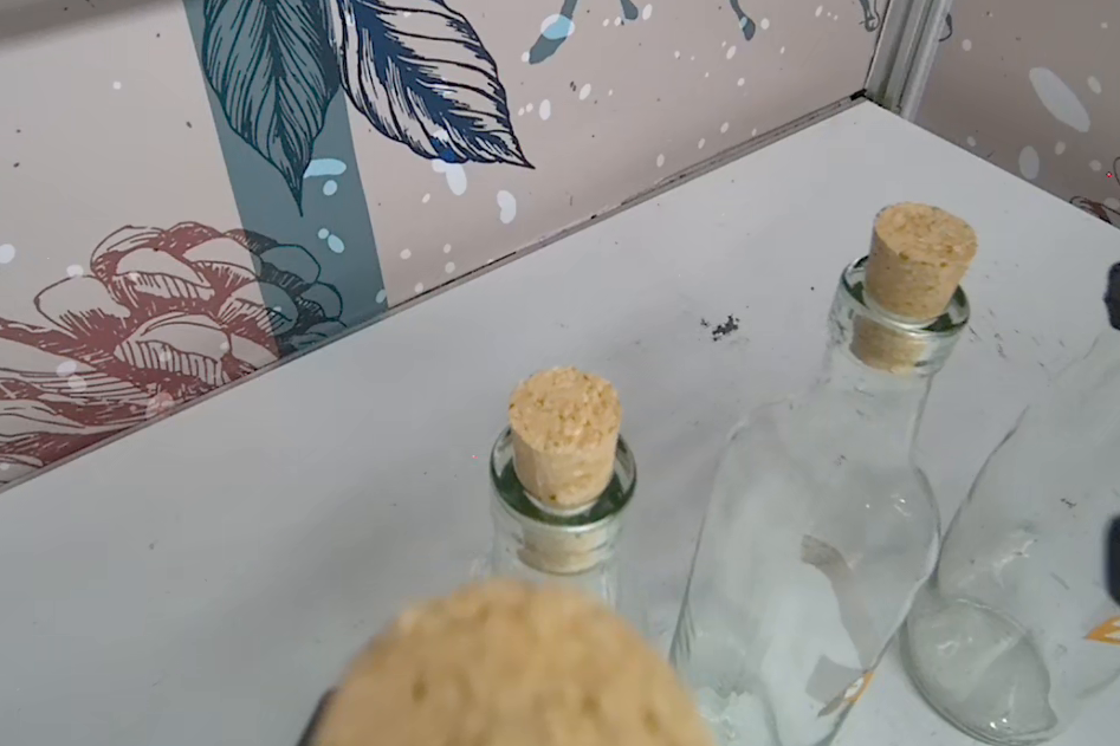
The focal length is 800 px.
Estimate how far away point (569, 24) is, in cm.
58.4
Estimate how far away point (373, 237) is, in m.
0.577
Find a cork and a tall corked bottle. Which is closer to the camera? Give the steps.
Cork: pixel (562, 407), depth: about 15.3 cm
Tall corked bottle: pixel (814, 559), depth: about 22.7 cm
Depths: 15.3 < 22.7
Closer: cork
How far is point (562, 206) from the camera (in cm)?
66.9
